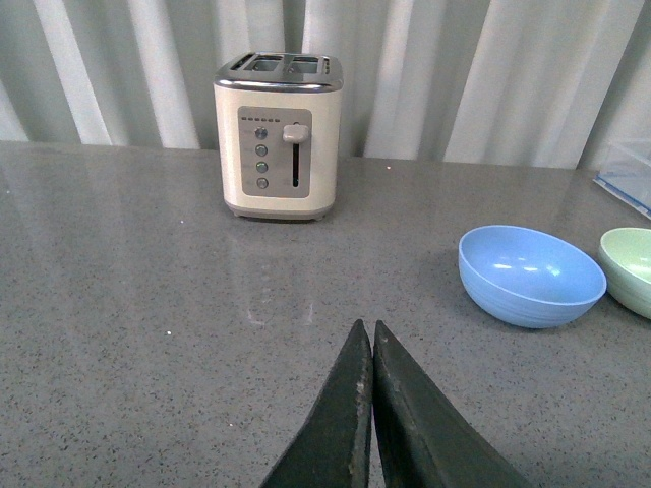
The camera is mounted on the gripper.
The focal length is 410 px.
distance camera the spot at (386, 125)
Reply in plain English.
Maybe 72.5cm.
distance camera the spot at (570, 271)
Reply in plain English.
Close to 40.4cm.
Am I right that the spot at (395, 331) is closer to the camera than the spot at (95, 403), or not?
No
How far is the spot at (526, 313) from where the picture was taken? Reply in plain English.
Roughly 34.4cm from the viewpoint.
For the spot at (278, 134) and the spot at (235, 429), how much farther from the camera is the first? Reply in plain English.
Close to 17.6cm.
